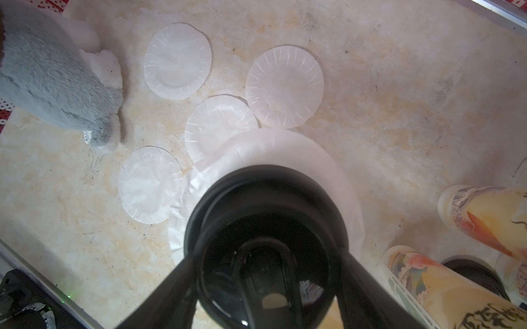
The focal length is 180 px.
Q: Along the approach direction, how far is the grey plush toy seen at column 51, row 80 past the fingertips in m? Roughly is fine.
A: ~0.18 m
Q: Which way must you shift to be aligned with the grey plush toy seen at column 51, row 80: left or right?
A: left
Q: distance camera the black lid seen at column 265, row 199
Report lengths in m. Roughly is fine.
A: ~0.09 m
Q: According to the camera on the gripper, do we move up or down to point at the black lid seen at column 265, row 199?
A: up
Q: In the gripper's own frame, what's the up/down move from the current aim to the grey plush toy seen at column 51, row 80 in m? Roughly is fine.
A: up 0.07 m
